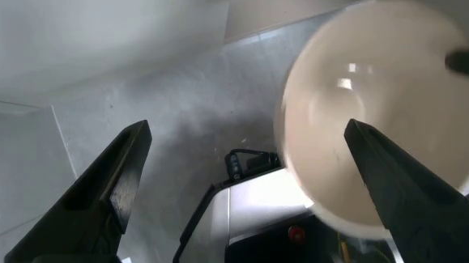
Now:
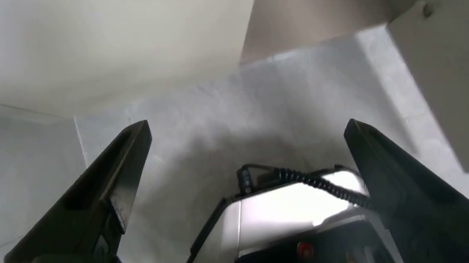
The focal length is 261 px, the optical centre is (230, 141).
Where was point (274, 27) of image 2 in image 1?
[259, 3]
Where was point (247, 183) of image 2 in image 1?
[236, 169]
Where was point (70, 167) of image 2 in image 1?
[50, 159]
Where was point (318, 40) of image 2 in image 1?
[306, 16]
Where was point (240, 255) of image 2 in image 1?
[230, 242]
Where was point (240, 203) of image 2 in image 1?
[229, 190]
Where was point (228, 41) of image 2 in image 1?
[210, 19]
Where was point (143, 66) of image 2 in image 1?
[119, 48]
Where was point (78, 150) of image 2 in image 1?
[59, 142]
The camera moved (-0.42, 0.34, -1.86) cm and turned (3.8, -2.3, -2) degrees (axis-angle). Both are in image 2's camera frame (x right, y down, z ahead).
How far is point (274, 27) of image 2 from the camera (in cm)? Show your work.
In image 1: (259, 3)
Lens distortion: small
Without the rotation = (259, 3) rotated by (-3.8, 2.3, 2) degrees = (273, 25)
Parallax in y = 25 − 27 = -2 px, too small to triangulate
Depth ≈ 59.7 cm
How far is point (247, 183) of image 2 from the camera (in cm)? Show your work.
In image 1: (236, 169)
Lens distortion: small
Without the rotation = (236, 169) rotated by (-3.8, 2.3, 2) degrees = (245, 187)
Parallax in y = 187 − 183 = 4 px, too small to triangulate
Depth ≈ 49.6 cm
